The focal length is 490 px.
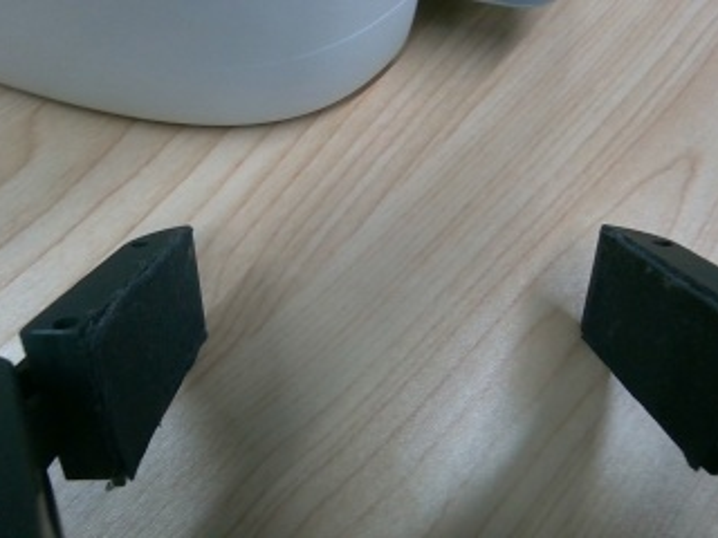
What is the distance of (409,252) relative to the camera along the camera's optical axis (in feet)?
0.356

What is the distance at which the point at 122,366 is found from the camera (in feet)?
0.217

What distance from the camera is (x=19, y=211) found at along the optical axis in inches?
4.41

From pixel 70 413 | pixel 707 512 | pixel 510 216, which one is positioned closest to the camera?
pixel 70 413

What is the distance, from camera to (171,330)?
3.14 inches

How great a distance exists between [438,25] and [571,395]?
105 millimetres

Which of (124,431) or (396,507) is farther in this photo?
(396,507)

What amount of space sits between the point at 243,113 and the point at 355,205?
34mm

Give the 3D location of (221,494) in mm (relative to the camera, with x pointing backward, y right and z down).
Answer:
(-88, -25, 41)

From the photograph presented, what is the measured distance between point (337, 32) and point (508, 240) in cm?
5.8

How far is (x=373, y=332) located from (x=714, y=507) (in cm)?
7.0

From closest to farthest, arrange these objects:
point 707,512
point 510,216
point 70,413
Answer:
point 70,413 → point 707,512 → point 510,216

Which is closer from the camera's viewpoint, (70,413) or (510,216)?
(70,413)

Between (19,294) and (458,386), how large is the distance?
0.094 m

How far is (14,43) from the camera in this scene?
0.349 feet

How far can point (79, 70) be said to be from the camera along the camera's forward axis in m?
0.108

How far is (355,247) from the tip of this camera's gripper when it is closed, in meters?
0.013

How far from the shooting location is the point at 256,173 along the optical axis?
0.117 m

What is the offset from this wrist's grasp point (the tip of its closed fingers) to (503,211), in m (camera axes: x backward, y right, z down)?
(-0.001, 0.023, -0.015)

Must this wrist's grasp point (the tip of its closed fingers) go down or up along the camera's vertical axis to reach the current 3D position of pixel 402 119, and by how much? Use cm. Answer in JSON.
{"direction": "up", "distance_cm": 4.0}

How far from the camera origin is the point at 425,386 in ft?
0.316

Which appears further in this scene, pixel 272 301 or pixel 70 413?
pixel 272 301

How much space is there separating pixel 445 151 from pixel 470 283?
35mm

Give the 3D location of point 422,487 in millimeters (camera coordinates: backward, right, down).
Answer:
(-89, 12, 40)

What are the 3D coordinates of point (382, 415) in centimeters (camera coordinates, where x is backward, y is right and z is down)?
(-9.4, 0.5, 2.8)

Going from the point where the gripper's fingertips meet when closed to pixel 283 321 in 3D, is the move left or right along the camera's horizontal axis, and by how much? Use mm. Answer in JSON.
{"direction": "left", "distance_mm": 26}

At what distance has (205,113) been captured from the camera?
0.114 meters
